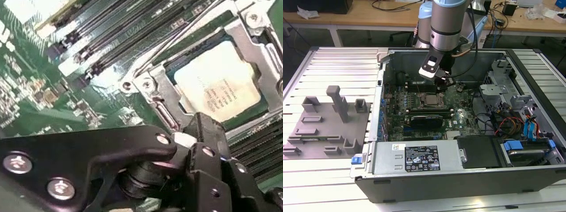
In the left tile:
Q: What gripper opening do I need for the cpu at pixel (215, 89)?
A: 47 mm.
